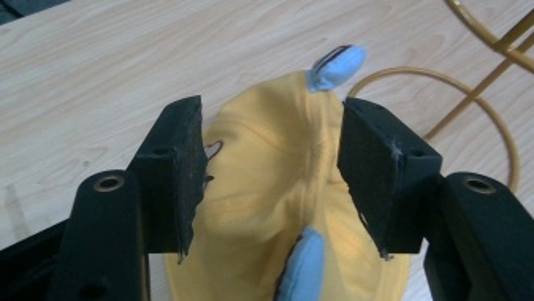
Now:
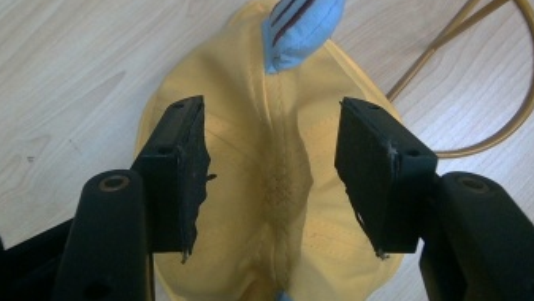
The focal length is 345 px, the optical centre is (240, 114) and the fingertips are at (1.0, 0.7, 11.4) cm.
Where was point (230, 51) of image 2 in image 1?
[282, 83]
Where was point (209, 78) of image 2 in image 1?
[262, 101]
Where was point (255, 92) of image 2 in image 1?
[300, 103]
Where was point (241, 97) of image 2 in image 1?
[288, 109]
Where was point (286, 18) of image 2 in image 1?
[326, 59]
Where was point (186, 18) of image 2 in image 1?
[236, 84]
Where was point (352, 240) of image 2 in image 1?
[357, 242]
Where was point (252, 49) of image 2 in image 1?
[299, 81]
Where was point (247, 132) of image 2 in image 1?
[287, 134]
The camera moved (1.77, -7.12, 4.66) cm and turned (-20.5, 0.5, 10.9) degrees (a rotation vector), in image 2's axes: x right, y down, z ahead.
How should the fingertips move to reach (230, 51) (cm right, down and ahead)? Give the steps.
Match in image 1: (282, 83)
Lens distortion: small
Without the rotation = (282, 83) rotated by (20.5, -0.5, -10.9) degrees = (263, -59)
Shift in y = -59 - 51 = -110 px
Pixels from centre = -59 - 114 = -173 px
Depth = (focal length × move down - pixels from centre × move ahead) / shift = (345 × (-7.12) - (-173) × 4.66) / (-110) = (-2456.4 - (-806.18)) / (-110) = -1650.22 / (-110) = 15.0 cm
Right of the camera = (x - centre x) × depth / focal length = (230 - 240) × 15.0 / 345 = -0.4 cm
Down from the camera = (y - centre y) × depth / focal length = (51 - 114) × 15.0 / 345 = -2.7 cm
From the fingertips = (right, down, depth) - fingertips = (-0.4, -2.7, 15.0) - (1.0, 0.7, 11.4) = (-1.4, -3.4, 3.6) cm
Between the fingers? no
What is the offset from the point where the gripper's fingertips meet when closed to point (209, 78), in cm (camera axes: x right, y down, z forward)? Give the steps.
Match in image 1: (262, 101)
Lens distortion: small
Without the rotation = (262, 101) rotated by (20.5, -0.5, -10.9) degrees = (245, -33)
Shift in y = -33 - 78 = -111 px
Pixels from centre = -33 - 114 = -147 px
Depth = (focal length × move down - pixels from centre × move ahead) / shift = (345 × (-7.12) - (-147) × 4.66) / (-111) = (-2456.4 - (-685.02)) / (-111) = -1771.38 / (-111) = 16.0 cm
Right of the camera = (x - centre x) × depth / focal length = (209 - 240) × 16.0 / 345 = -1.4 cm
Down from the camera = (y - centre y) × depth / focal length = (78 - 114) × 16.0 / 345 = -1.7 cm
From the fingertips = (right, down, depth) - fingertips = (-1.4, -1.7, 16.0) - (1.0, 0.7, 11.4) = (-2.4, -2.4, 4.6) cm
Between the fingers? no
